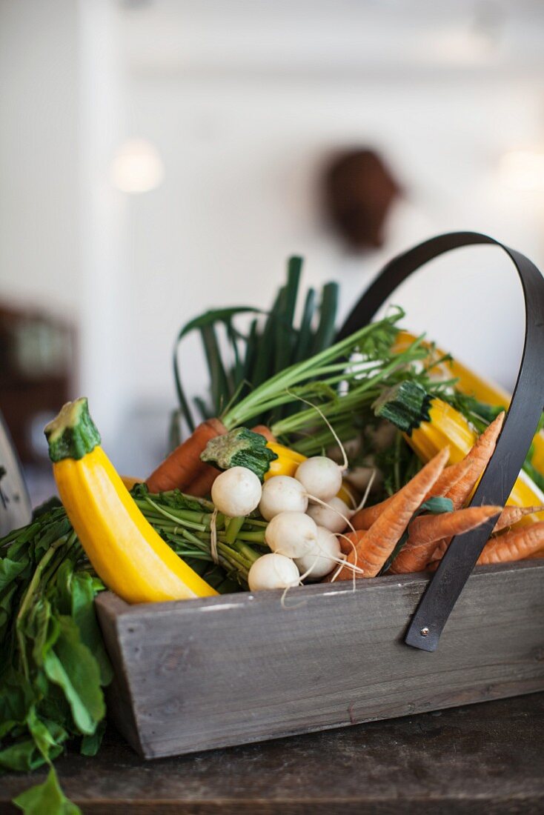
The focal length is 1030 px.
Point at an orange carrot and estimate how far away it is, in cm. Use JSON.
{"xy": [393, 521], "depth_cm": 81.7}
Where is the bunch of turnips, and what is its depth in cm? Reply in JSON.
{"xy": [287, 513], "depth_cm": 82.7}
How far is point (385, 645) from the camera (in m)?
0.802
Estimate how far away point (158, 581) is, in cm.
77.1
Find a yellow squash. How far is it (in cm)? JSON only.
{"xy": [113, 518], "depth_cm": 77.0}
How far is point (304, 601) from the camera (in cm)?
76.6
